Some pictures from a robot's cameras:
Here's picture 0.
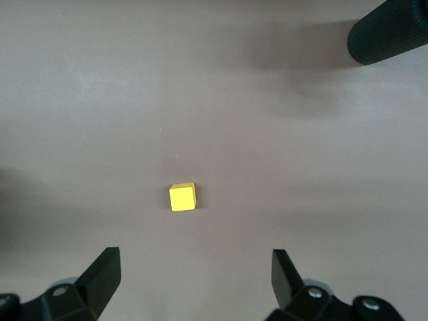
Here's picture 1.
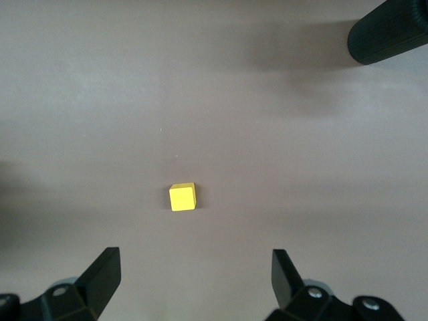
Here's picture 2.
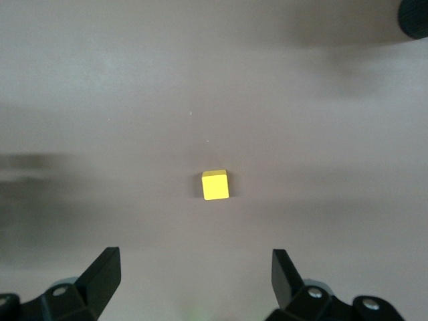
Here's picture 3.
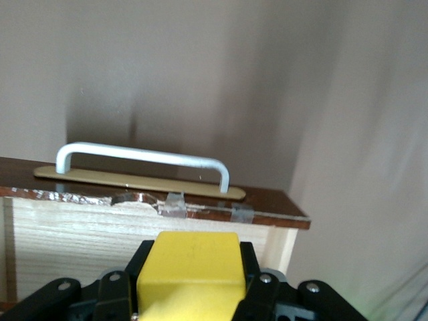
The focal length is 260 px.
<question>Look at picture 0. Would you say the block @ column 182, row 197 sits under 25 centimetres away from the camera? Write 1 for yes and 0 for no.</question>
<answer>0</answer>
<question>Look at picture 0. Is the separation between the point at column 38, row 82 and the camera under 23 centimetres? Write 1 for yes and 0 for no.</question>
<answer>0</answer>
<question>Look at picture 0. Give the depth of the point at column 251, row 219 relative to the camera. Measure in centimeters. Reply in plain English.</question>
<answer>Close to 61 centimetres.</answer>
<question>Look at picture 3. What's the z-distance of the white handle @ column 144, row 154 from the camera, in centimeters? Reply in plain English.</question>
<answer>25 centimetres, roughly.</answer>
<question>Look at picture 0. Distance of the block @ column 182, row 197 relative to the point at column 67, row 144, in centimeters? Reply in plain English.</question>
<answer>Estimated: 29 centimetres.</answer>
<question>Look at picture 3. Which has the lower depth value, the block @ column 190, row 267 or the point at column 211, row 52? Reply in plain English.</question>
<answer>The block @ column 190, row 267 is the nearer one.</answer>
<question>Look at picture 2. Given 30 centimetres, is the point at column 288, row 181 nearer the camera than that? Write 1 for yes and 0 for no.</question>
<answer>0</answer>
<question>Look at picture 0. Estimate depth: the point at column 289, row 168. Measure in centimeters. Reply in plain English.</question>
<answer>The camera is 59 centimetres from the point at column 289, row 168.</answer>
